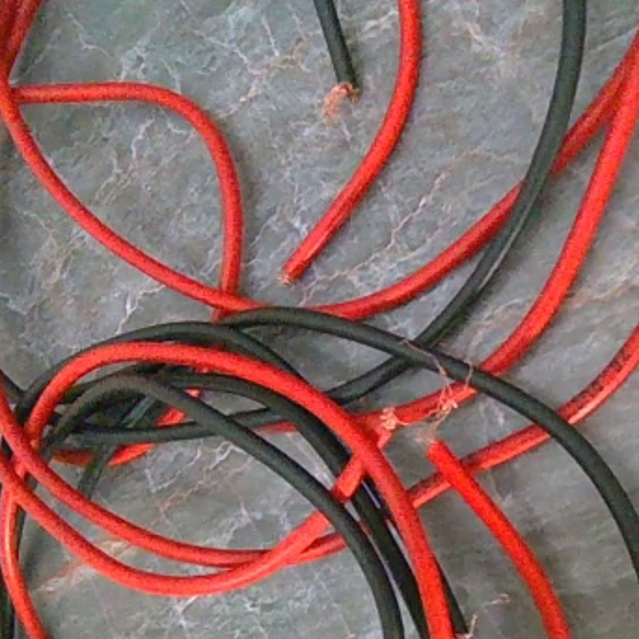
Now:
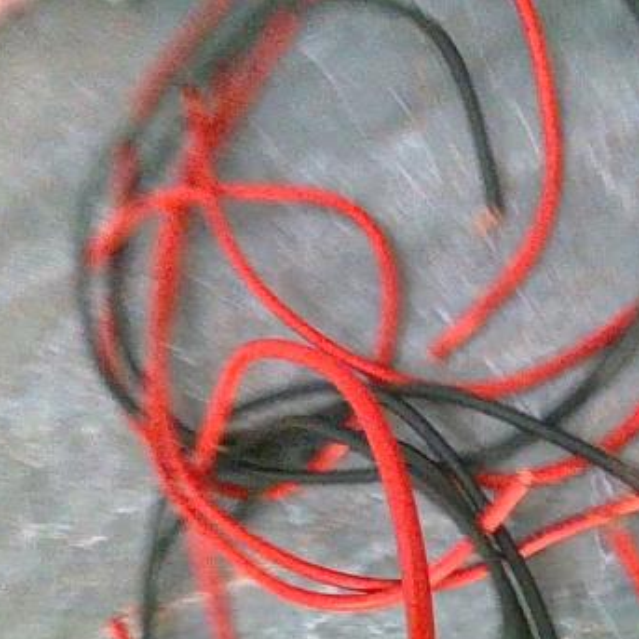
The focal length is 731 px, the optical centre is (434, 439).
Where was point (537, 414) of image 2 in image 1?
[412, 335]
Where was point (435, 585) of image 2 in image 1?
[307, 551]
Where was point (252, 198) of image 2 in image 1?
[63, 102]
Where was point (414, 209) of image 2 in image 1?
[253, 95]
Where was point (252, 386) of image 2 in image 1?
[90, 333]
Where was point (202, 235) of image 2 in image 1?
[13, 155]
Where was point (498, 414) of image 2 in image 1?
[369, 341]
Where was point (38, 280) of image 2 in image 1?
out of view
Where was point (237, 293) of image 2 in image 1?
[62, 221]
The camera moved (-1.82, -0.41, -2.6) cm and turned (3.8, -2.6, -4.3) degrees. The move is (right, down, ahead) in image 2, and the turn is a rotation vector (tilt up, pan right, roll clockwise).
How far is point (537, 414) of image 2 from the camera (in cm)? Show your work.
In image 1: (412, 335)
Lens distortion: small
With the camera's turn undone = (412, 335) rotated by (-3.8, 2.6, 4.3) degrees = (451, 384)
Parallax in x = 451 - 537 = -86 px
Pixels from centre = 451 - 434 = 17 px
Depth = (focal length × move right - pixels from centre × move ahead) / parallax = (731 × (-1.82) - 17 × (-2.6)) / (-86) = (-1330.42 - (-44.2)) / (-86) = -1286.22 / (-86) = 15.0 cm
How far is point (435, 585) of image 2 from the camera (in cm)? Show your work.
In image 1: (307, 551)
Lens distortion: small
With the camera's turn undone = (307, 551) rotated by (-3.8, 2.6, 4.3) degrees = (330, 591)
Parallax in x = 330 - 435 = -105 px
Pixels from centre = 330 - 434 = -104 px
Depth = (focal length × move right - pixels from centre × move ahead) / parallax = (731 × (-1.82) - (-104) × (-2.6)) / (-105) = (-1330.42 - 270.4) / (-105) = -1600.82 / (-105) = 15.2 cm
